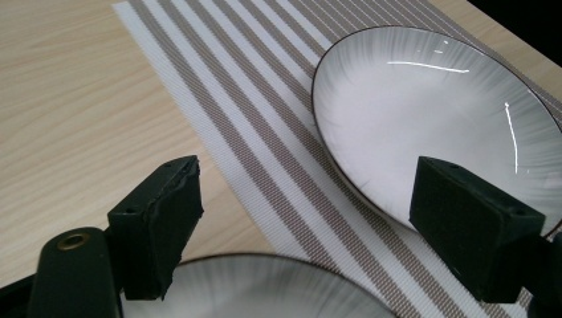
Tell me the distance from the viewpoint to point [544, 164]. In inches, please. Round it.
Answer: 8 inches
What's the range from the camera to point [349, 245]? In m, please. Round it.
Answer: 0.18 meters
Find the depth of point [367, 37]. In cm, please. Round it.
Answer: 23 centimeters
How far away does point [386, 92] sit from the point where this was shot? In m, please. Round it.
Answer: 0.24 meters
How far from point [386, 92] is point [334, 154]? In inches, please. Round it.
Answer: 3 inches
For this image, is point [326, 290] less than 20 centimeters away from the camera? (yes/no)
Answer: yes
